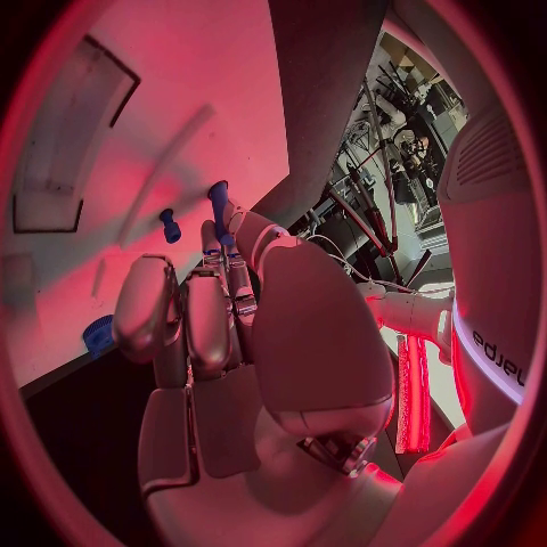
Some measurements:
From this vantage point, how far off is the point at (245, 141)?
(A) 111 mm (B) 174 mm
A
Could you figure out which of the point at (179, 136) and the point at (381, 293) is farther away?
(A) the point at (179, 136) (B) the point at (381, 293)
B
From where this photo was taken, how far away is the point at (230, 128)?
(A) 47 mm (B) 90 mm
B
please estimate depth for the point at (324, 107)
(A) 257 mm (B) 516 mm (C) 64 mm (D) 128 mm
D
